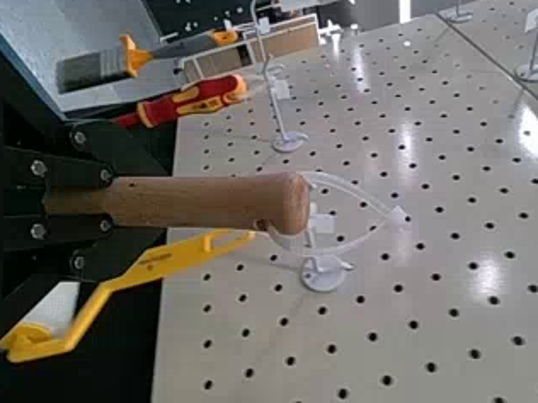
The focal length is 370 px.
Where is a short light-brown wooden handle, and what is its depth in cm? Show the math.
Location: (159, 203)
Edges: (177, 177), (177, 225)
Apparent span = 225 - 177 = 48 px
Physical span ≈ 1.5 cm
Depth = focal length · physical span / apparent span = 370 · 1.5 / 48 = 11.6 cm
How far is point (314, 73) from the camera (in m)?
0.499
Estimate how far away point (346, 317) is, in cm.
26.2
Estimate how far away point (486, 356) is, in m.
0.228
